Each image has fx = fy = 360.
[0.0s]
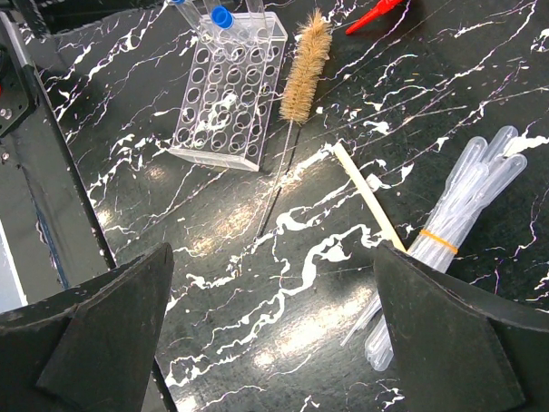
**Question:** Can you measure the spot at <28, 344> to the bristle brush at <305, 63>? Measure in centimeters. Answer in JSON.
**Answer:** {"answer_cm": 28.8}

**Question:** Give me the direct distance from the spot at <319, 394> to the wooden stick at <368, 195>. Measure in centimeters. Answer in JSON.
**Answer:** {"answer_cm": 16.0}

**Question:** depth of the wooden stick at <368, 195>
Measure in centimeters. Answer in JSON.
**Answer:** {"answer_cm": 27.4}

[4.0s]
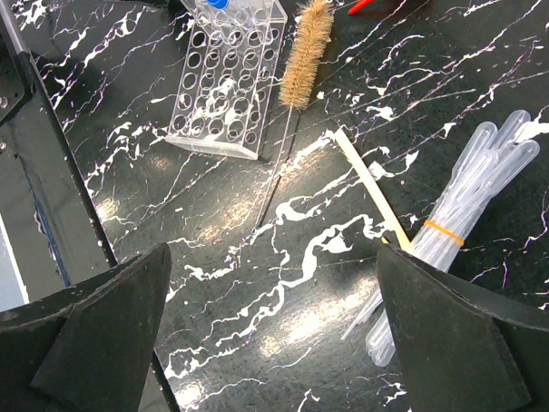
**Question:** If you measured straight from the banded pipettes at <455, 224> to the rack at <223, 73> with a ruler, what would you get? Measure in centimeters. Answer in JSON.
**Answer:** {"answer_cm": 23.8}

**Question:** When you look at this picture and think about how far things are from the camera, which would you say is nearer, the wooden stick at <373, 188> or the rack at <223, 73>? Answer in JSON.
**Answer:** {"answer": "wooden stick"}

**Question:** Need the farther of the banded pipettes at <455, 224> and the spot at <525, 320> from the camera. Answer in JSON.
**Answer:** {"answer": "banded pipettes at <455, 224>"}

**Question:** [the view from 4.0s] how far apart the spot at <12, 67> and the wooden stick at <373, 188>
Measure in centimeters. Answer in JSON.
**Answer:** {"answer_cm": 46.7}

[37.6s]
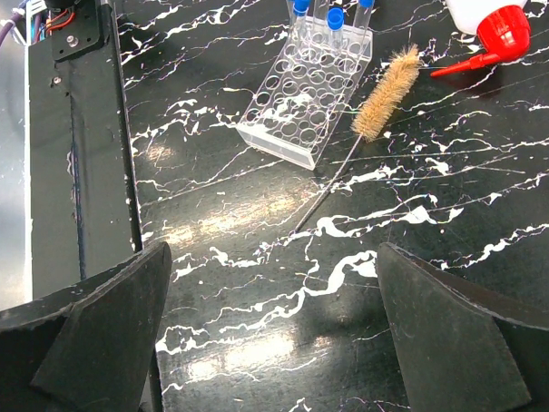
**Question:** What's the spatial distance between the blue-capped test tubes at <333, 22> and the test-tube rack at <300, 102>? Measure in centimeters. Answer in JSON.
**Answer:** {"answer_cm": 9.2}

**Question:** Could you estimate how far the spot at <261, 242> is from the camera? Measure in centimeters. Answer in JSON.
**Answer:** {"answer_cm": 32.3}

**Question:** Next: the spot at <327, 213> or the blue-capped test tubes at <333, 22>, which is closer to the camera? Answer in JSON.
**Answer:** {"answer": "blue-capped test tubes at <333, 22>"}

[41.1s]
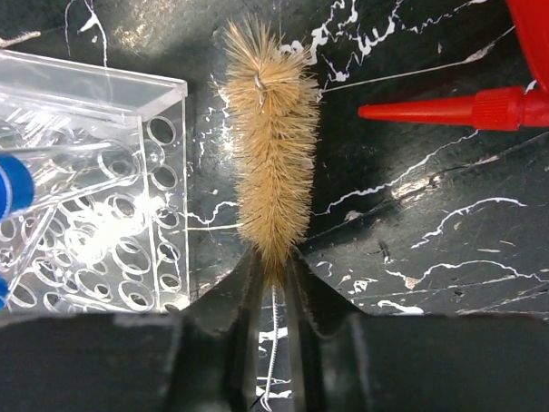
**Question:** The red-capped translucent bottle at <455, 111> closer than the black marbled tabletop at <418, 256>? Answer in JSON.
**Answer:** {"answer": true}

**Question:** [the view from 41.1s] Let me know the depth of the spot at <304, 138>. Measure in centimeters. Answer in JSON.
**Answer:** {"answer_cm": 11.9}

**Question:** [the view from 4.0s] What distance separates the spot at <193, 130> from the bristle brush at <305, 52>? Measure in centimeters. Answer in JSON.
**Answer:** {"answer_cm": 12.7}

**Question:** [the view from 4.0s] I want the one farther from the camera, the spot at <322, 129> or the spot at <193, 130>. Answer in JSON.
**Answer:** {"answer": "spot at <193, 130>"}

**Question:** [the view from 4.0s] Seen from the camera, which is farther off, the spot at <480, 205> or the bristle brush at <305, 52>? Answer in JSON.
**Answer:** {"answer": "bristle brush at <305, 52>"}

